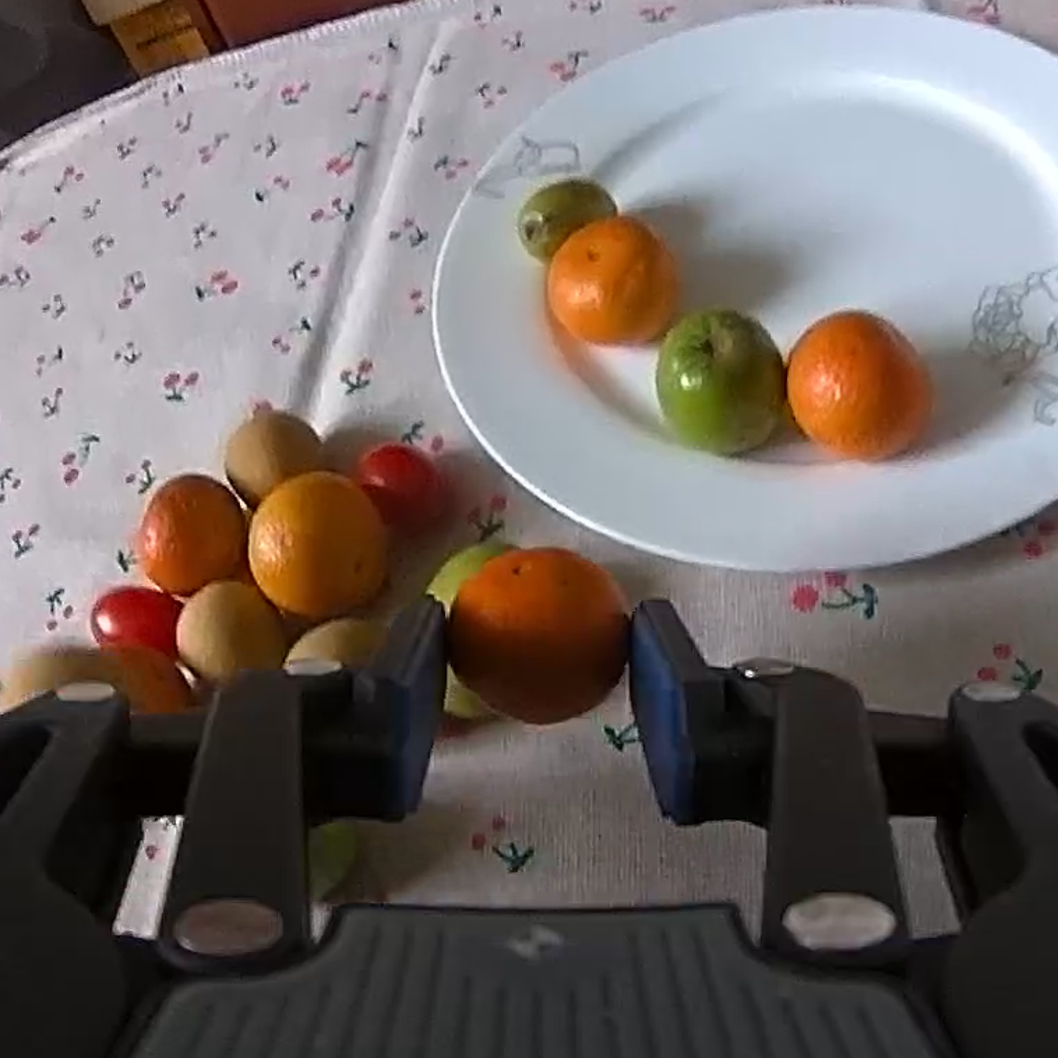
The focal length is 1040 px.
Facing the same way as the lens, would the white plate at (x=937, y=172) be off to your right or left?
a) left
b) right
b
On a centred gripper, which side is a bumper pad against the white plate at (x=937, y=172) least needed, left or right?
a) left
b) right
a
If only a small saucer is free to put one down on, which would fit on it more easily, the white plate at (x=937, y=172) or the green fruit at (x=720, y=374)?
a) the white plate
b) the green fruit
b
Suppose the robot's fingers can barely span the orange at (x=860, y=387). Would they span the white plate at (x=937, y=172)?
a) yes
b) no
b
